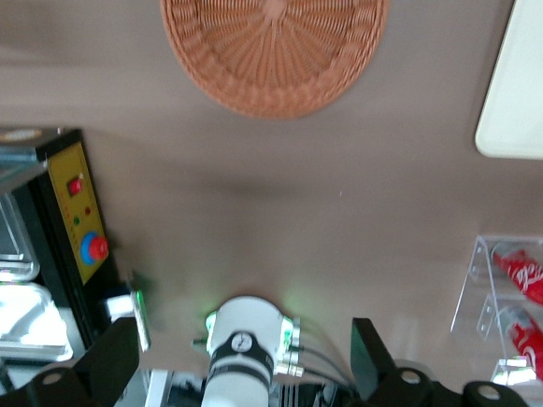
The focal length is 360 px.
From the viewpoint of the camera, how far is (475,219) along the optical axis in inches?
24.94

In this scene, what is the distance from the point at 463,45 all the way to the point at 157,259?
0.643 meters

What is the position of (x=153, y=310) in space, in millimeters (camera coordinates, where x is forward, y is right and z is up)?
(798, -260, -237)

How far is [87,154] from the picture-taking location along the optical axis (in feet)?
2.095

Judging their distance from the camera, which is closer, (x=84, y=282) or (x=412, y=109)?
(x=412, y=109)

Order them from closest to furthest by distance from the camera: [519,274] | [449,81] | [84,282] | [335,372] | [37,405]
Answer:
[37,405] → [449,81] → [519,274] → [84,282] → [335,372]

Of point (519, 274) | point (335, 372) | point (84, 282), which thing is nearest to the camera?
point (519, 274)

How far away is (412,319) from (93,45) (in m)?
0.771

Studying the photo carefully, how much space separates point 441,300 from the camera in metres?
0.720

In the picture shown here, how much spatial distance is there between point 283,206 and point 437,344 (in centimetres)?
47.1

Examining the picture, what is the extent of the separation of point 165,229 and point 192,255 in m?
0.074

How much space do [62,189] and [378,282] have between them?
0.585 metres

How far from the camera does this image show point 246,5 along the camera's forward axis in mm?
503

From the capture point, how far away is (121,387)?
0.440ft

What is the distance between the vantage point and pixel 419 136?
0.575 m

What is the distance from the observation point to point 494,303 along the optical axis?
1.988 ft

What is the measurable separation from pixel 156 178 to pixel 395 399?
61.2 cm

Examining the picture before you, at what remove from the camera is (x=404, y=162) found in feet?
1.959

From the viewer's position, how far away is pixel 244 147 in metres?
0.609

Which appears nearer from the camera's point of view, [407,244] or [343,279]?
[407,244]

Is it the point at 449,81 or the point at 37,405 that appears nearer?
the point at 37,405

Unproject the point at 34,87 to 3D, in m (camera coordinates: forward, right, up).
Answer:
(0.592, -0.387, 0.190)

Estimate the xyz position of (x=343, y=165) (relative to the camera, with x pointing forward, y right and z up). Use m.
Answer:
(0.608, 0.121, 0.063)
